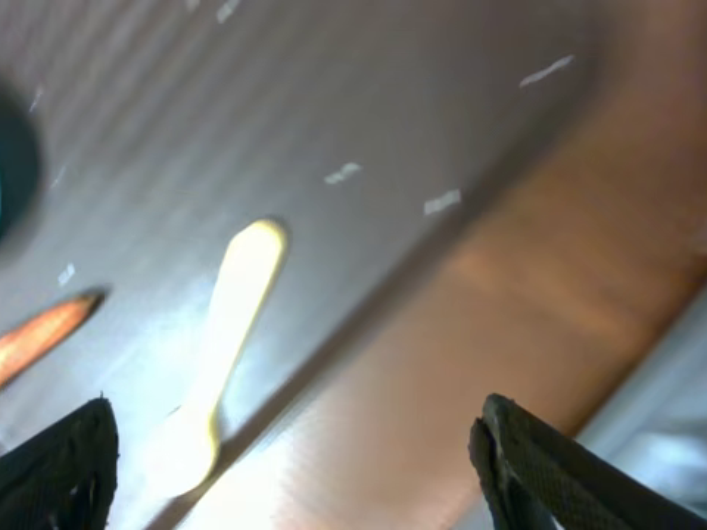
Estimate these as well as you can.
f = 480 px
- From what the wrist cam shows, up or down to be dead-on the pale yellow spoon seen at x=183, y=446? Format: JSON
- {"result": "down"}
- depth from camera for the pale yellow spoon
Give it in cm. Format: JSON
- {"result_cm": 27.1}
- Does the pale yellow spoon lie left or right of the jaws? Format: JSON
- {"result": "left"}
